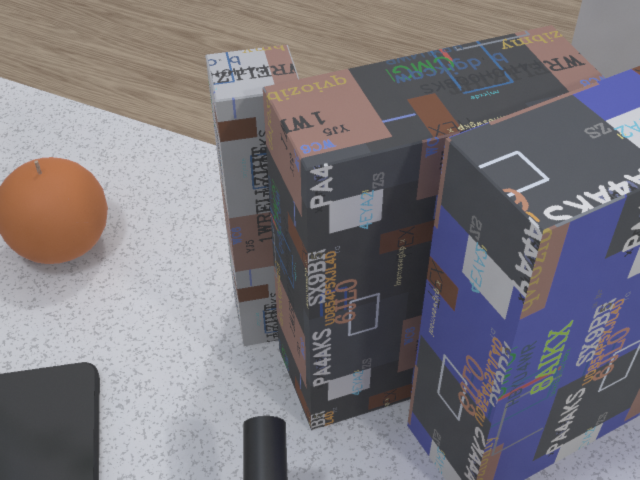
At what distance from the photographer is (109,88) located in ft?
6.024

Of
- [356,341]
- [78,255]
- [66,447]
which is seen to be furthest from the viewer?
[78,255]

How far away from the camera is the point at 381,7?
6.761ft

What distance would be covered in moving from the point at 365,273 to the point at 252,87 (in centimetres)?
10.6

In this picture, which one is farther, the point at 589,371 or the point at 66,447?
the point at 66,447

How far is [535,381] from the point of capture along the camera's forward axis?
0.392 m

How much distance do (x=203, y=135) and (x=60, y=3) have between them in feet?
2.133

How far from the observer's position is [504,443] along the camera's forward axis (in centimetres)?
42.5

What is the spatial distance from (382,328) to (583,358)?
105mm

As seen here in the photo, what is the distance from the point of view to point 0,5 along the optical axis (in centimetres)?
207.3

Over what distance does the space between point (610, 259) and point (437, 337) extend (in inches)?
4.04

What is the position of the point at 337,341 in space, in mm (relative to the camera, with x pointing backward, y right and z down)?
(-445, 9, 54)

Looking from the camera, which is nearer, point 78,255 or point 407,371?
point 407,371

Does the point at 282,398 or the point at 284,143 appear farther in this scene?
the point at 282,398

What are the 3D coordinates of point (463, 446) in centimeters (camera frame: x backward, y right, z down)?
(-43.8, 7.5, 10.7)

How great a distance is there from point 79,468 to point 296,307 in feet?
0.514

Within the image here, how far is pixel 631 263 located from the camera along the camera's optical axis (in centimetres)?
36.0

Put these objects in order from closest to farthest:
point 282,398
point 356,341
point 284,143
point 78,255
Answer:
point 284,143 < point 356,341 < point 282,398 < point 78,255

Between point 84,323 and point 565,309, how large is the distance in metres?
0.329

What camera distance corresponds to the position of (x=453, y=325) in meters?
0.398

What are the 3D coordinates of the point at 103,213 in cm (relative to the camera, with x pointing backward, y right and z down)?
(-57.7, -14.8, -1.8)

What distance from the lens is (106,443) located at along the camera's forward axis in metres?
0.496

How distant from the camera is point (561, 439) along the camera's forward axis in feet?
1.523
